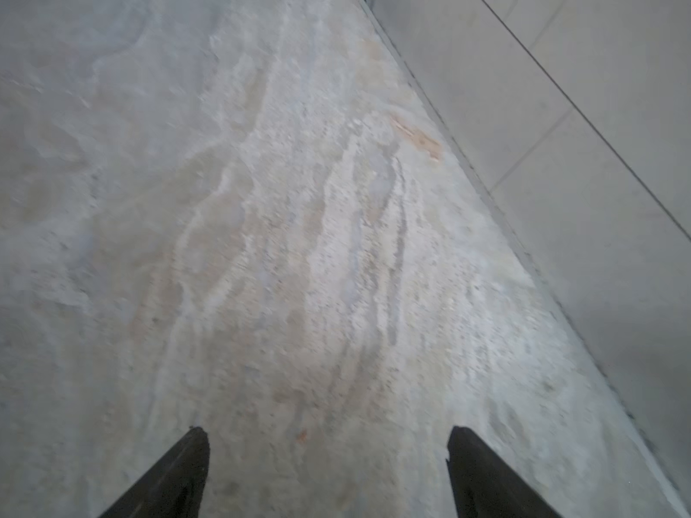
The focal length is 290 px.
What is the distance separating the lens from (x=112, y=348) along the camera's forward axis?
11.9 centimetres

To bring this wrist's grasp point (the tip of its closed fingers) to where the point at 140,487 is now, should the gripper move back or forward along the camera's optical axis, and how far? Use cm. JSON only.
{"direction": "back", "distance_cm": 2.9}

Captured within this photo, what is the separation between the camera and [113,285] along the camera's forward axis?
0.131 metres

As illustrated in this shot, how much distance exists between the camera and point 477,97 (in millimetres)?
302

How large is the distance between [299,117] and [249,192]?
77mm

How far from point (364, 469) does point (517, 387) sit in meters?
0.098

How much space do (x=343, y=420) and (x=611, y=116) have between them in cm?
25.8

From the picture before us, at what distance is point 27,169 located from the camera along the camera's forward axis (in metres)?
0.146

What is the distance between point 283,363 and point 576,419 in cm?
16.6

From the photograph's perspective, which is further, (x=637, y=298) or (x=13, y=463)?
(x=637, y=298)

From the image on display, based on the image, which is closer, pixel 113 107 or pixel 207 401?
pixel 207 401

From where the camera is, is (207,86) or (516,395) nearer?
(516,395)

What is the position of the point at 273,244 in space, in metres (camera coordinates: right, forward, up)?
(-0.042, 0.164, 0.007)

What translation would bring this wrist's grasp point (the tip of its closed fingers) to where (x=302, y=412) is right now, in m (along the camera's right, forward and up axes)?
(-0.015, 0.036, -0.010)

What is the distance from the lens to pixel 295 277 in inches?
6.24

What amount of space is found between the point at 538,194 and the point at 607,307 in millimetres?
99

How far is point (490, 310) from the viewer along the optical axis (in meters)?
0.185

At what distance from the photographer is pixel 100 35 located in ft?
0.670

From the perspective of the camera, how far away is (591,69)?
0.222 metres

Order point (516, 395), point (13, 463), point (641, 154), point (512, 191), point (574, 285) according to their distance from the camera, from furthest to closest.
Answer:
point (512, 191) → point (574, 285) → point (641, 154) → point (516, 395) → point (13, 463)

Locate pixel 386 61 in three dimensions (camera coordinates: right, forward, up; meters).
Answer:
(0.037, 0.284, 0.171)

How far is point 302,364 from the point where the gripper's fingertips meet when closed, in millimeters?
49

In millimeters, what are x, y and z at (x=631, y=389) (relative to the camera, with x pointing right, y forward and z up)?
(216, 229, -92)

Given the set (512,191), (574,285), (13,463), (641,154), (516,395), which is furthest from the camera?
(512,191)

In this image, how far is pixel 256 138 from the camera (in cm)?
19.8

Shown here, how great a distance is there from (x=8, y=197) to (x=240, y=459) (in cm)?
16.5

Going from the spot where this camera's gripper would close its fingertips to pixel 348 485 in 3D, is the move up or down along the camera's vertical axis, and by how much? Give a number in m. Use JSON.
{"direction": "down", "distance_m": 0.034}
